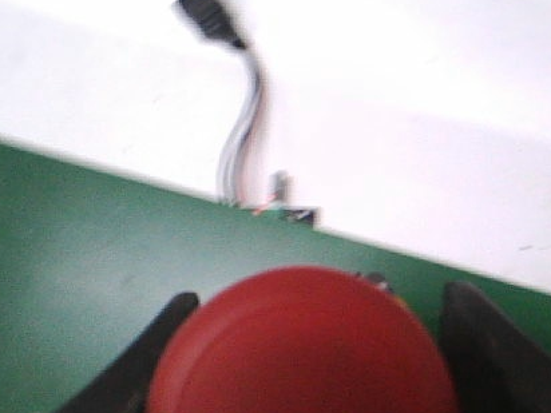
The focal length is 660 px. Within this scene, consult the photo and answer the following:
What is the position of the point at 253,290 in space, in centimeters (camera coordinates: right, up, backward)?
(-0.3, -1.0, -8.2)

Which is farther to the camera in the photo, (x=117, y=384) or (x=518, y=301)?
(x=518, y=301)

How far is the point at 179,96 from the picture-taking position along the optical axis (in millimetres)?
331

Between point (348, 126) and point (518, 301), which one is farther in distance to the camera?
point (348, 126)

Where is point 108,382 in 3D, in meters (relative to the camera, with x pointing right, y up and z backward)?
(-0.019, -0.021, -0.081)

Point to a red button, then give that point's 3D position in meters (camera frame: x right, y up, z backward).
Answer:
(301, 382), at (0.003, -0.020, -0.075)

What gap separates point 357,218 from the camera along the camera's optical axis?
12.06 inches

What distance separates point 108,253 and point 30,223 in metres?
0.033

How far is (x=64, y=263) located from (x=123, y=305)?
28 mm

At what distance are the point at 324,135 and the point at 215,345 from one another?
0.807 ft

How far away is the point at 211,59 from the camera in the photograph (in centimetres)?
33.3

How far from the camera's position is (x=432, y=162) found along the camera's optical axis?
1.009 ft

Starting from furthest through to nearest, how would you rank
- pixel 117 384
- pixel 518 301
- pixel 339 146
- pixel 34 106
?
1. pixel 34 106
2. pixel 339 146
3. pixel 518 301
4. pixel 117 384

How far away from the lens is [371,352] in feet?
0.251

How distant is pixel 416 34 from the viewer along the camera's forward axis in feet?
1.054

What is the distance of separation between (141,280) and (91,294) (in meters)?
0.019

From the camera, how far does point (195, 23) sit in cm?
33.0

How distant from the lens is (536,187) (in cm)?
29.8
